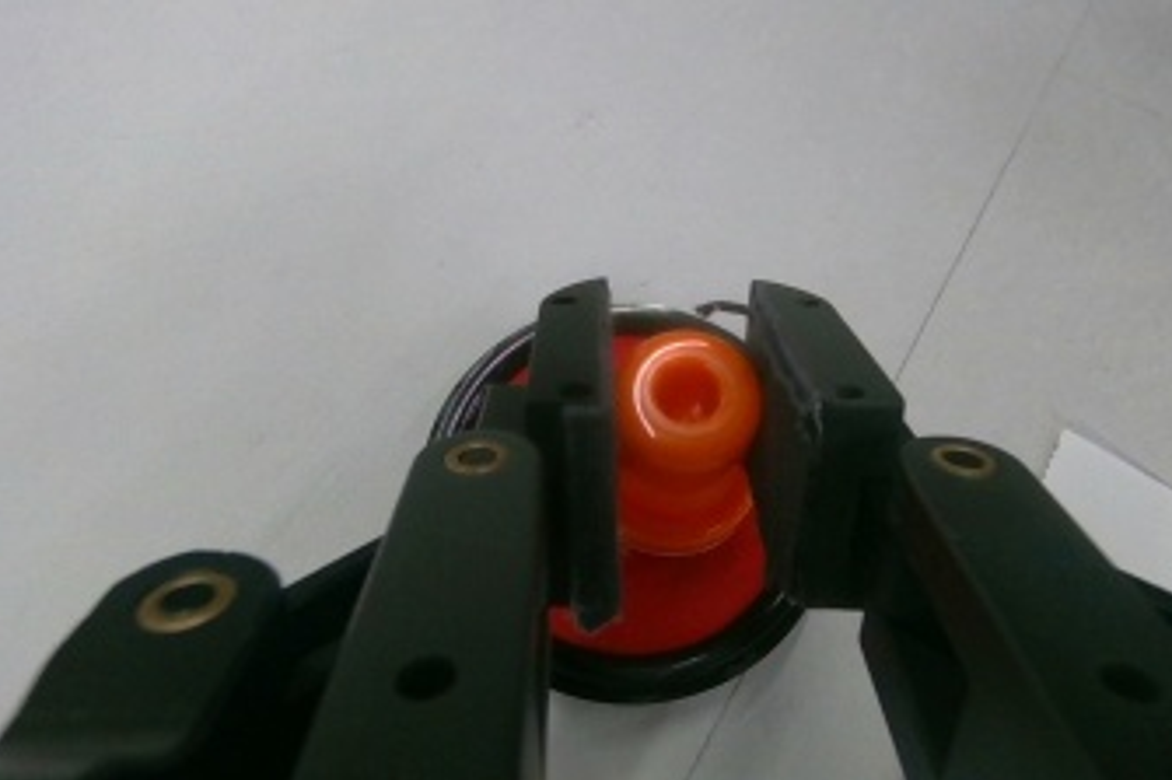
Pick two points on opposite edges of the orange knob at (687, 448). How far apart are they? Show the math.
True size: about 3.0 cm
Opposite edges: (687, 330), (687, 550)
Size in pixels = 550 - 330 = 220 px
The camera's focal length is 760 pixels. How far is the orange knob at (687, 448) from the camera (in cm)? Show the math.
Depth = focal length * true size / size in pixels = 760 * 3.0 / 220 = 10.4 cm
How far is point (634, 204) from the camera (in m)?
0.161
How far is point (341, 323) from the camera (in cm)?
14.4
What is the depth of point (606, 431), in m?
0.080
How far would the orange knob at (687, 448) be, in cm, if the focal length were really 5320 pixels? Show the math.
Depth = focal length * true size / size in pixels = 5320 * 3.0 / 220 = 72.5 cm
